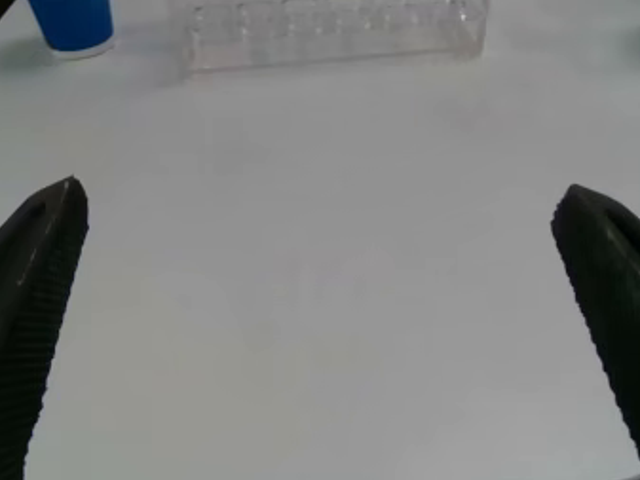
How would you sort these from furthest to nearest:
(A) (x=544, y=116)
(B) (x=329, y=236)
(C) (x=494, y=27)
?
(C) (x=494, y=27)
(A) (x=544, y=116)
(B) (x=329, y=236)

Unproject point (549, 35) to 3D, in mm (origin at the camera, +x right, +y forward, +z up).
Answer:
(183, 507, 165)

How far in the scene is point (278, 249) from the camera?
1.079 ft

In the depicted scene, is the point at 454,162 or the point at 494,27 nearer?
the point at 454,162

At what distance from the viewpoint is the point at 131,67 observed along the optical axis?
0.492 meters

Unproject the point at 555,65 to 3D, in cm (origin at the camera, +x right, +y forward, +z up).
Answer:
(17.3, 46.9, 13.0)

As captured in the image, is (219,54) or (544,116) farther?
(219,54)

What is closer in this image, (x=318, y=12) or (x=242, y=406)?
(x=242, y=406)

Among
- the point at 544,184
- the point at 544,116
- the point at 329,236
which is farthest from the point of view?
the point at 544,116

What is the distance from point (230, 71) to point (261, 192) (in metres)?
0.157

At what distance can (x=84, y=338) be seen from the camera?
0.286 metres

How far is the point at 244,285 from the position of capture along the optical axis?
31.0cm

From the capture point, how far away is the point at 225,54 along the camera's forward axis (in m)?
0.474

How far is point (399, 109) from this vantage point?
43.0 cm

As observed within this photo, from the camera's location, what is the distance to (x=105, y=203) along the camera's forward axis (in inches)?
14.25

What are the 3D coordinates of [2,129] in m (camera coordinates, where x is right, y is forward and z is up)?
(-0.233, 0.428, 0.081)

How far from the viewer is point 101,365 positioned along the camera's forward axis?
0.900 feet

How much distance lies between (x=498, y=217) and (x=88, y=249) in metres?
0.227

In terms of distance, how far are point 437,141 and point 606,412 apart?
20.0cm

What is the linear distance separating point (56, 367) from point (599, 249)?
0.242 m

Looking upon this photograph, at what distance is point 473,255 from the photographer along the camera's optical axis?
32.4 cm

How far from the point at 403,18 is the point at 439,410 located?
32.1cm

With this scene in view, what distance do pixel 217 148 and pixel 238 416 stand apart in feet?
0.658
